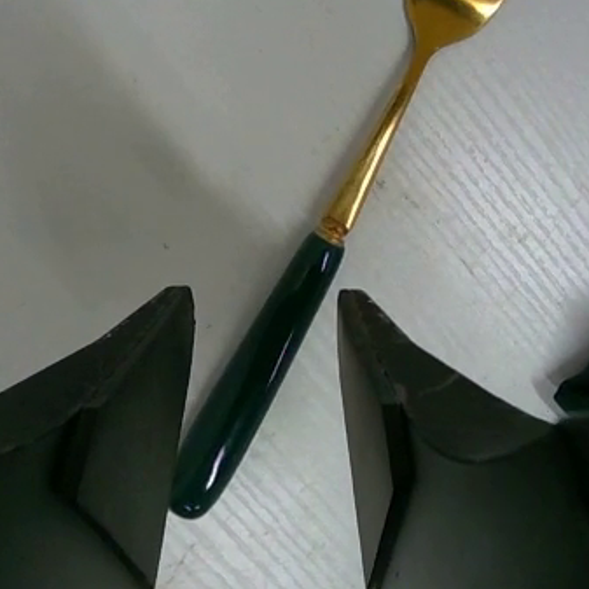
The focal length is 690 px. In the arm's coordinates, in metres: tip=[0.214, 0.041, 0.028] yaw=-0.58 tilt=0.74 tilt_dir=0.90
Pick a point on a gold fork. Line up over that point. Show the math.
Gold fork: at (437, 23)
Where the gripper would land: (270, 278)
Error right in the image ≈ 0.041 m
Error up in the image ≈ 0.062 m
Image right, in the arm's axes = (cos(yaw), sin(yaw)) = (cos(-0.58), sin(-0.58)) = (0.836, -0.548)
Image up, in the arm's axes = (-sin(yaw), cos(yaw)) = (0.548, 0.836)
Move = error right × image right + error up × image up = 0.041 × (0.836, -0.548) + 0.062 × (0.548, 0.836) = (0.068, 0.029) m
New position = tip + move = (0.214, 0.041) + (0.068, 0.029) = (0.282, 0.070) m
Length of the move = √(0.068² + 0.029²) = 0.074 m
Lined up before moving (within 0.02 m)? 0.074 ≥ 0.02, so no
